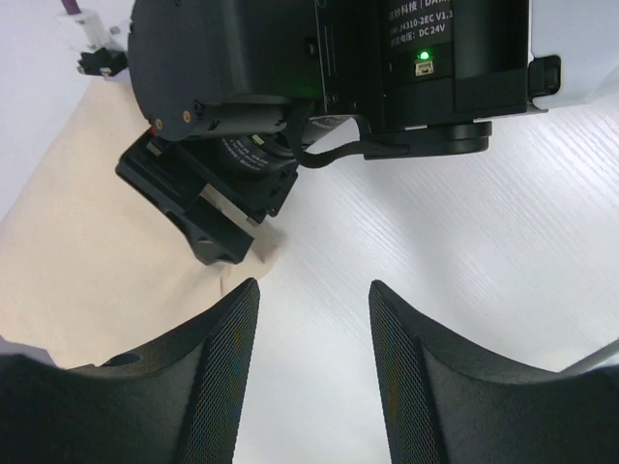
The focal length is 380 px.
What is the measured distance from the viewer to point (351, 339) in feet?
1.261

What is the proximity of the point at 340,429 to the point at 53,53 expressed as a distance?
0.498 meters

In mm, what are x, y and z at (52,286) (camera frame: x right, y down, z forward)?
(-268, 53, 380)

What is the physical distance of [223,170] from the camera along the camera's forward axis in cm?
24.2

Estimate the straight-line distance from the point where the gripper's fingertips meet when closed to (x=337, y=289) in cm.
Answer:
22.8

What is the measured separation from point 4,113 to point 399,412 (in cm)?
51.4

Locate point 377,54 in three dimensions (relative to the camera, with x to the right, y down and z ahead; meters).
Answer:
(0.027, -0.079, 0.164)

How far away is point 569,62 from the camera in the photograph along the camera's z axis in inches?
4.69

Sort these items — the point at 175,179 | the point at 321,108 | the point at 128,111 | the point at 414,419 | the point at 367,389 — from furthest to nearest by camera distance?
1. the point at 367,389
2. the point at 128,111
3. the point at 175,179
4. the point at 321,108
5. the point at 414,419

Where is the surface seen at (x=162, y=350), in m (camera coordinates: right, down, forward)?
(-0.032, 0.024, 0.079)

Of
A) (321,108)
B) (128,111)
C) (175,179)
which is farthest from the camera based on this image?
(128,111)

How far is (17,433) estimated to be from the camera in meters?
0.035

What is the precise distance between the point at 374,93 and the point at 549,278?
25.3 centimetres

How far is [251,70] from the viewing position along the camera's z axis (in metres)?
0.128

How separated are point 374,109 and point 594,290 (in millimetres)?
275

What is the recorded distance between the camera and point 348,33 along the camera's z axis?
16.2 centimetres

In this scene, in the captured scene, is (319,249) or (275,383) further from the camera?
(275,383)

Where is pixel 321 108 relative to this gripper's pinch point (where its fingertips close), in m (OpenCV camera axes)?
(0.003, -0.073, 0.009)

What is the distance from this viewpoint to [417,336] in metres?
0.089

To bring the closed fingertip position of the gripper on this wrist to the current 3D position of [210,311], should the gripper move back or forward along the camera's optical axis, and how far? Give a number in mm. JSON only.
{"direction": "back", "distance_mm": 43}

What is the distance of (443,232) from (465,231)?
0.061 ft

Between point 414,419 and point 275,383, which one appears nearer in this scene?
point 414,419

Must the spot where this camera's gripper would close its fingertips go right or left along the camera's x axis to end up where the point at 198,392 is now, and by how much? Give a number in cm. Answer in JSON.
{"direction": "left", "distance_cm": 2.3}

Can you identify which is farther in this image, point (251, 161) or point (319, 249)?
point (319, 249)

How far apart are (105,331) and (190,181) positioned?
22.9 centimetres

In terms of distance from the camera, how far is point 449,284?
0.345m

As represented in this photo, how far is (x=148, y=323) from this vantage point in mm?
353
